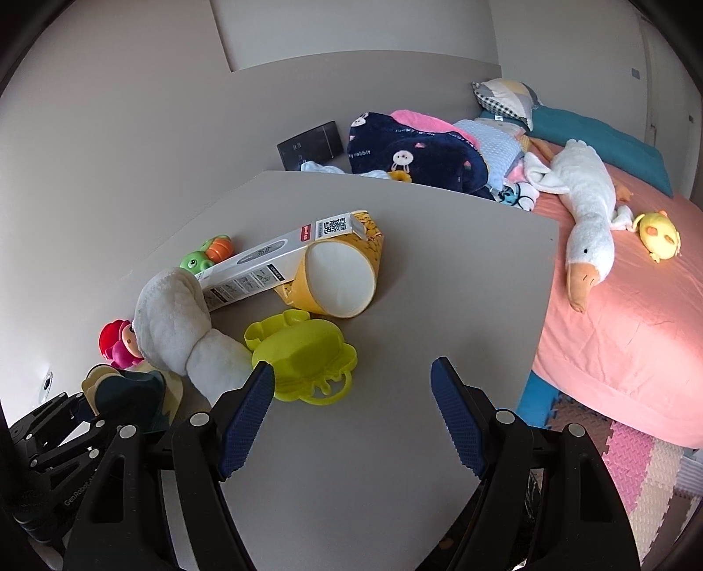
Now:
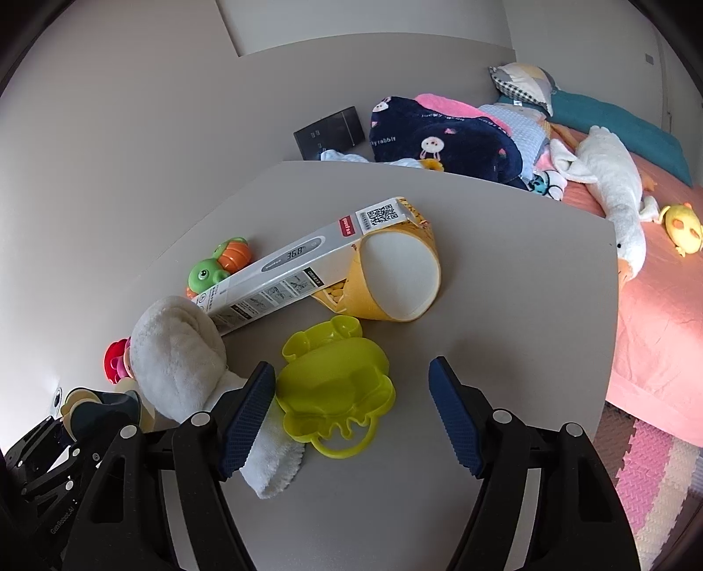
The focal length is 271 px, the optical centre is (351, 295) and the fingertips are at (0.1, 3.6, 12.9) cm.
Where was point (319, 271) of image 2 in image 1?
[280, 268]
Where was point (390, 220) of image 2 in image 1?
[338, 231]
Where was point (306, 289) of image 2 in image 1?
[270, 282]
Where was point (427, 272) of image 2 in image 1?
[364, 277]
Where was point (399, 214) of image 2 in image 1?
[347, 227]
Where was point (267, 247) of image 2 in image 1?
[247, 243]
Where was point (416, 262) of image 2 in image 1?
[354, 269]
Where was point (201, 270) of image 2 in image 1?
[191, 260]
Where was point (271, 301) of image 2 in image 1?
[242, 288]
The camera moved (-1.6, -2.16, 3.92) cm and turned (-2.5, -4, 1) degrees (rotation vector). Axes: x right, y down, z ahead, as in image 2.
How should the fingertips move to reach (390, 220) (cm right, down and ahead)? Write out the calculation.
Match in image 1: (338, 231)
Lens distortion: small
Corrected for the turn = (338, 231) rotated by (2.5, 4, -1) degrees = (356, 219)
Shift in x = 356 - 390 = -34 px
Pixels from centre = 356 - 351 = 5 px
Depth = (focal length × move right - pixels from centre × move ahead) / shift = (271 × (-1.6) - 5 × 3.92) / (-34) = (-433.6 - 19.6) / (-34) = -453.2 / (-34) = 13.3 cm
Right of the camera = (x - centre x) × depth / focal length = (390 - 351) × 13.3 / 271 = 1.9 cm
Down from the camera = (y - centre y) × depth / focal length = (220 - 295) × 13.3 / 271 = -3.7 cm
From the fingertips = (right, down, depth) - fingertips = (1.9, -3.7, 13.3) - (0.1, 3.6, 12.9) = (1.8, -7.3, 0.4) cm
Between the fingers? no
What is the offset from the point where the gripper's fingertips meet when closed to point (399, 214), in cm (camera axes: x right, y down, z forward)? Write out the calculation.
Match in image 1: (347, 227)
Lens distortion: small
Corrected for the turn = (347, 227) rotated by (2.5, 4, -1) degrees = (365, 214)
Shift in x = 365 - 399 = -34 px
Pixels from centre = 365 - 351 = 14 px
Depth = (focal length × move right - pixels from centre × move ahead) / shift = (271 × (-1.6) - 14 × 3.92) / (-34) = (-433.6 - 54.88) / (-34) = -488.48 / (-34) = 14.4 cm
Right of the camera ≈ 2.6 cm
Down from the camera ≈ -4.5 cm
From the fingertips = (right, down, depth) - fingertips = (2.6, -4.5, 14.4) - (0.1, 3.6, 12.9) = (2.5, -8.1, 1.5) cm
Between the fingers? no
